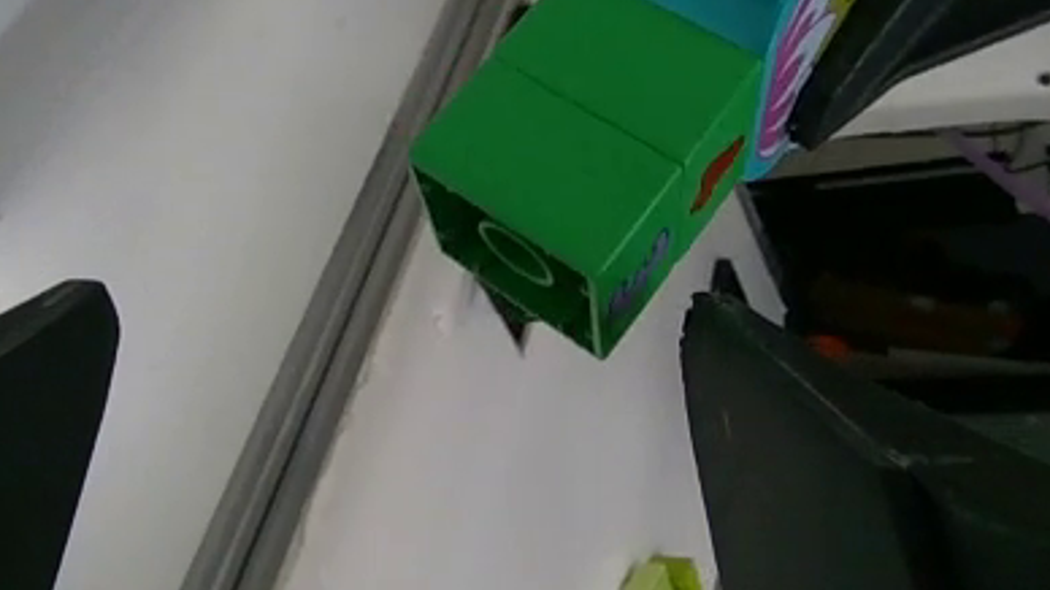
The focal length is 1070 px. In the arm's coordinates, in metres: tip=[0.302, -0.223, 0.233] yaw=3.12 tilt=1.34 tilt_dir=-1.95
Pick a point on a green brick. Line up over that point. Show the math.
Green brick: at (558, 209)
Where the gripper would land: (387, 312)
Error right in the picture ≈ -0.003 m
Error up in the picture ≈ 0.011 m
Picture right, in the arm's axes = (cos(yaw), sin(yaw)) = (cos(3.12), sin(3.12)) = (-1.000, 0.022)
Picture up, in the arm's axes = (-sin(yaw), cos(yaw)) = (-0.022, -1.000)
Move = error right × picture right + error up × picture up = -0.003 × (-1.000, 0.022) + 0.011 × (-0.022, -1.000) = (0.003, -0.011) m
Target = tip + move = (0.302, -0.223) + (0.003, -0.011) = (0.305, -0.234) m
Length of the move = √(0.003² + (-0.011)²) = 0.011 m
Lined up before the move (within 0.02 m)? 0.011 < 0.02, so yes
